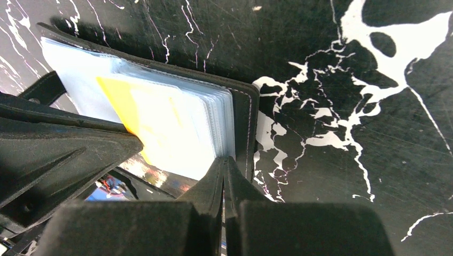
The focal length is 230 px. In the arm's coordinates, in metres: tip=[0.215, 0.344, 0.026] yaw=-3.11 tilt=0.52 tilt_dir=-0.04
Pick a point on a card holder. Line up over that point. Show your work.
Card holder: pixel (244, 92)
Going straight down, the gripper lands at: (223, 145)
Gap right in the image ≈ 0.014 m
Gap up in the image ≈ 0.055 m
Image right, in the arm's axes = (cos(yaw), sin(yaw)) = (cos(-3.11), sin(-3.11)) = (-1.000, -0.032)
Image up, in the arm's axes = (-sin(yaw), cos(yaw)) = (0.032, -1.000)
Move = gap right × image right + gap up × image up = 0.014 × (-1.000, -0.032) + 0.055 × (0.032, -1.000) = (-0.012, -0.055) m
New position = tip + move = (0.215, 0.344) + (-0.012, -0.055) = (0.203, 0.289) m
Distance to move = √((-0.012)² + (-0.055)²) = 0.056 m
Already lined up (within 0.02 m)? 0.056 ≥ 0.02, so no
